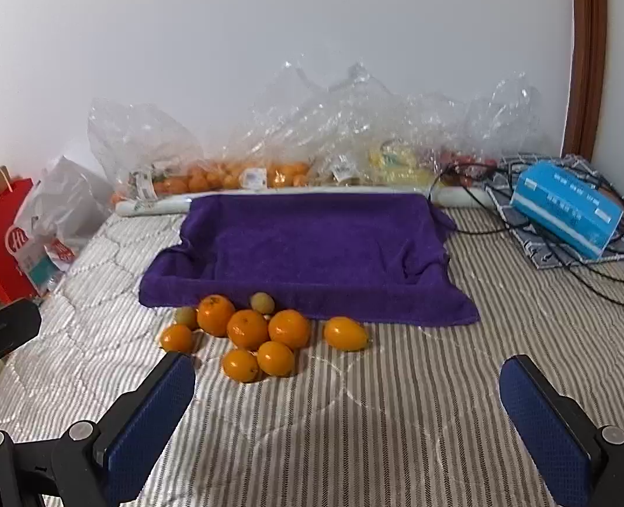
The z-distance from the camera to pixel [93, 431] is 7 cm.
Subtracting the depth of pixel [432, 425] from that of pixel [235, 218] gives 29 cm.
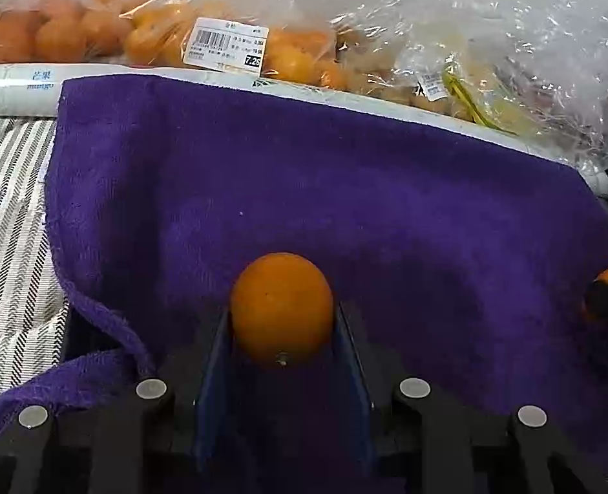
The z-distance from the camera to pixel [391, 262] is 19 cm.
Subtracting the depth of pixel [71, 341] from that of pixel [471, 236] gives 13 cm.
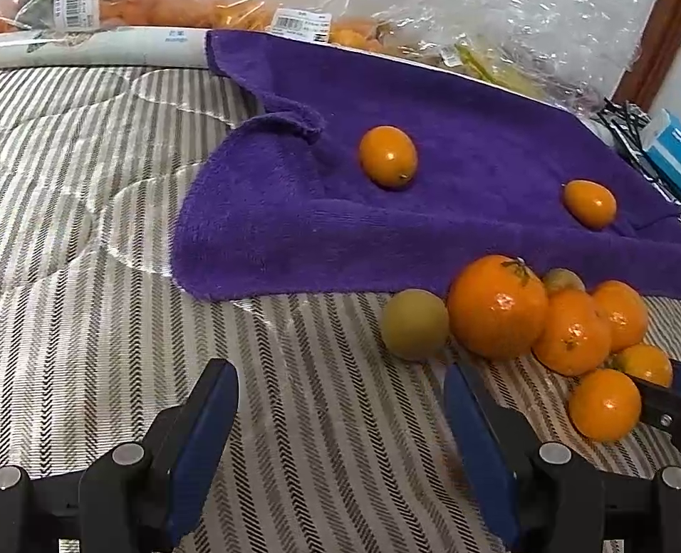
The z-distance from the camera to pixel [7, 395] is 11 cm.
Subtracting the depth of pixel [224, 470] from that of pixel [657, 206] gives 17 cm.
